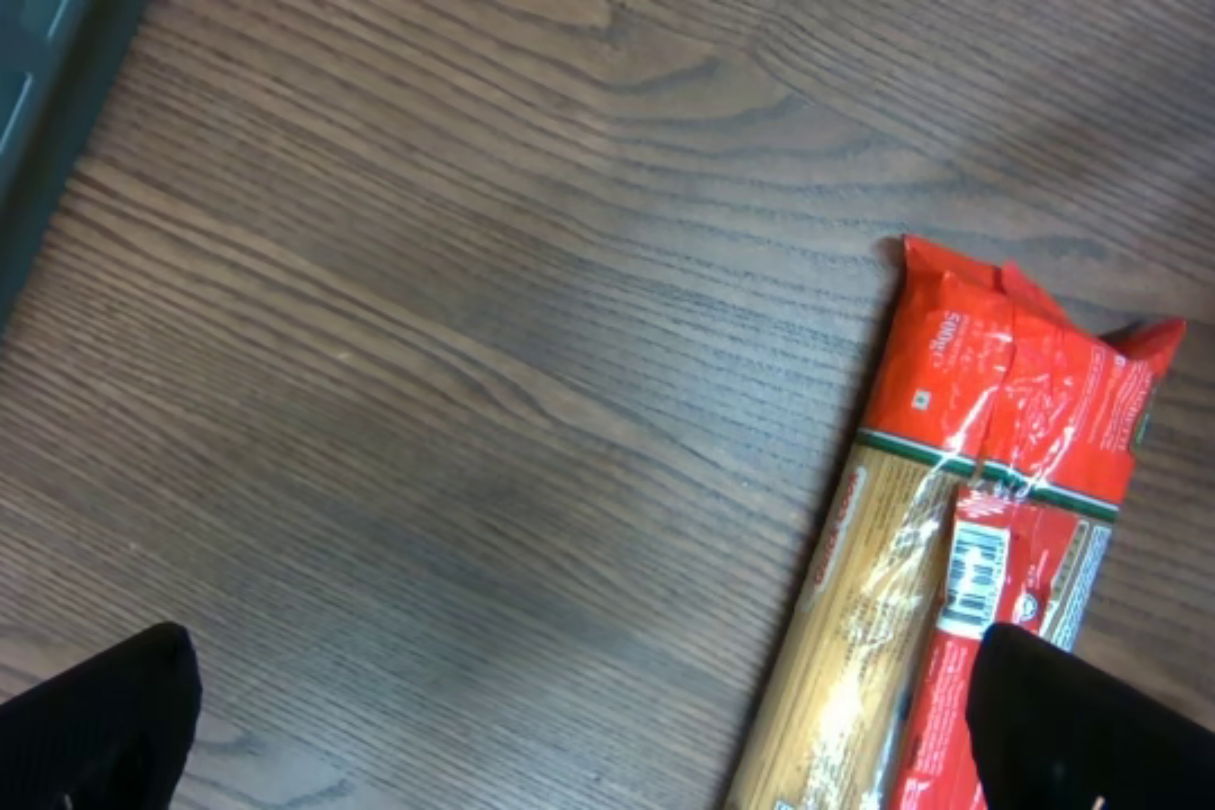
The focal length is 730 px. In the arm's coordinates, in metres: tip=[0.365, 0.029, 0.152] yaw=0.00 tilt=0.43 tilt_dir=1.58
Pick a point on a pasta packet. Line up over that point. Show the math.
Pasta packet: at (1006, 397)
Going straight down, the gripper lands at: (570, 494)
Gap right in the image ~ 0.129 m
Gap up in the image ~ 0.036 m
Image right, in the arm's axes = (cos(yaw), sin(yaw)) = (cos(0.00), sin(0.00)) = (1.000, 0.000)
Image up, in the arm's axes = (-sin(yaw), cos(yaw)) = (0.000, 1.000)
Move = gap right * image right + gap up * image up = 0.129 * (1.000, 0.000) + 0.036 * (0.000, 1.000) = (0.129, 0.036) m
Goal = tip + move = (0.365, 0.029) + (0.129, 0.036) = (0.494, 0.065) m
Length of the move = sqrt(0.129**2 + 0.036**2) = 0.134 m
Already lined up (within 0.02 m)? 0.134 >= 0.02, so no
